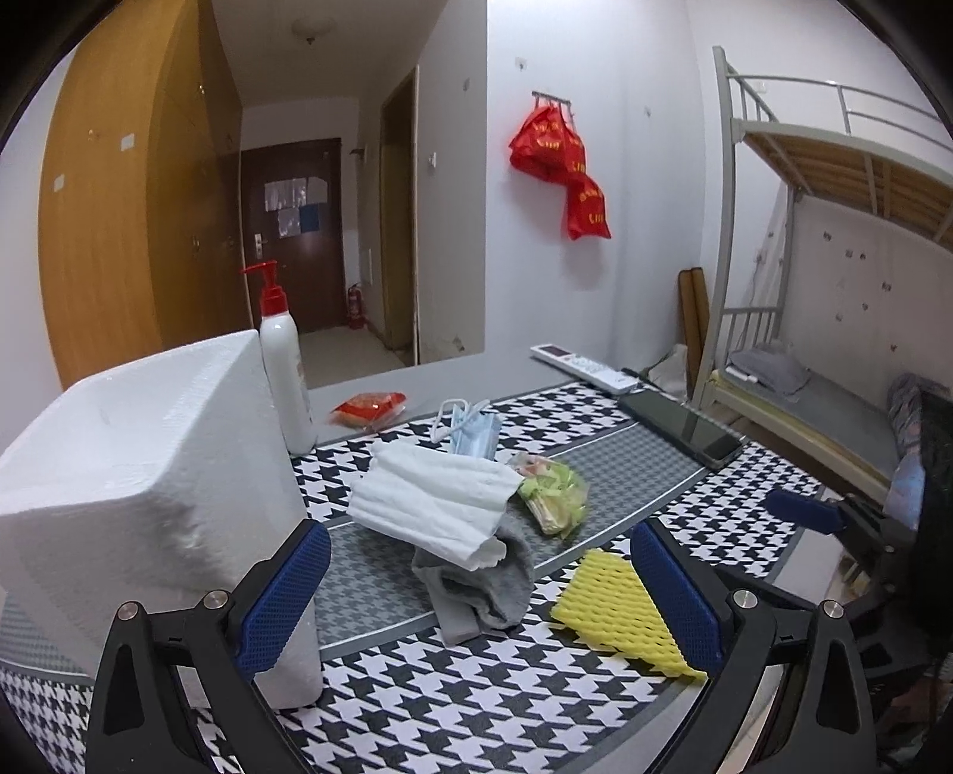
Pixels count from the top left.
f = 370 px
> Looking at the picture, what's the actual width of the green-and-pink crinkled packet near x=551, y=492? A rough figure will do.
Roughly 46 mm
> The red snack packet near x=370, y=408 and the pump bottle near x=286, y=381: which one is nearer to the camera?
The pump bottle
> How far into the scene is the crumpled grey sock near x=486, y=581, counting from the camera? A rough figure will do.
Roughly 201 mm
> Depth-wise, the folded white towel near x=432, y=503 or the blue face mask near x=471, y=429: which comes first?
The folded white towel
